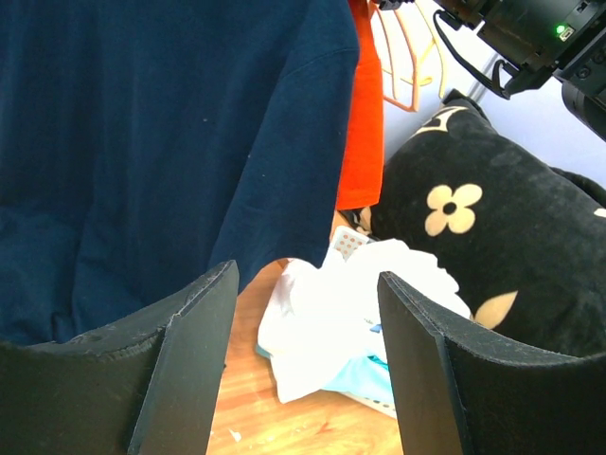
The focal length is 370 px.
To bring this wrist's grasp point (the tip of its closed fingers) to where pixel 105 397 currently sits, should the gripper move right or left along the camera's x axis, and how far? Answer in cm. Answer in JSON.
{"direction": "left", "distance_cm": 3.0}

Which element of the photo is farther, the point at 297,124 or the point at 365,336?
the point at 365,336

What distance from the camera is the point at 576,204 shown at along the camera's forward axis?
0.592m

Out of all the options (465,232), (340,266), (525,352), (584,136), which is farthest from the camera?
(584,136)

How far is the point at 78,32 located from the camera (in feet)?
1.127

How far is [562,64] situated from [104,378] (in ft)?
0.954

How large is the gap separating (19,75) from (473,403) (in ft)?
1.663

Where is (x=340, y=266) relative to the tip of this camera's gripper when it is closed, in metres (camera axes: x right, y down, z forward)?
(0.046, 0.033, 0.385)

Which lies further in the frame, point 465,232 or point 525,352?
point 465,232

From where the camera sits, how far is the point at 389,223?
78.0 centimetres

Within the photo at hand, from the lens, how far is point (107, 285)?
455 millimetres

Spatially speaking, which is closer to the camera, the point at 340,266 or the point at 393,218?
the point at 340,266

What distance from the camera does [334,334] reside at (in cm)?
47.0

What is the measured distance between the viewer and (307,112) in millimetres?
267

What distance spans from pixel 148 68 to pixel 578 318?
2.030 feet

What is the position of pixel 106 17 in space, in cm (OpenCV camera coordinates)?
(-17.9, -18.9, 32.3)

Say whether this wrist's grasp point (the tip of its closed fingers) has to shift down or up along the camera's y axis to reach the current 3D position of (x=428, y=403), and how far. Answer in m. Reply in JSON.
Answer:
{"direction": "down", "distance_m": 0.021}

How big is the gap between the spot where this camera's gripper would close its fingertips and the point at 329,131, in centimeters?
15.8

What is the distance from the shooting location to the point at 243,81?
282 millimetres

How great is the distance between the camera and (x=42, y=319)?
1.375 feet

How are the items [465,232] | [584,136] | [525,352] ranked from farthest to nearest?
[584,136]
[465,232]
[525,352]

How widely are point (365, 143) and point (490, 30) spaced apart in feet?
0.403

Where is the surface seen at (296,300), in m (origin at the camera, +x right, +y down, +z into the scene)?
(-0.016, 0.091, 0.483)

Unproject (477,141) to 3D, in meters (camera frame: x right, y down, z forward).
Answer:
(0.330, -0.174, 0.719)

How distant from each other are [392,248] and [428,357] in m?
0.447

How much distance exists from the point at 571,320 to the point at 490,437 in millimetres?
581

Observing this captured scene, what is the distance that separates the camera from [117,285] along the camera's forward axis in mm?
456
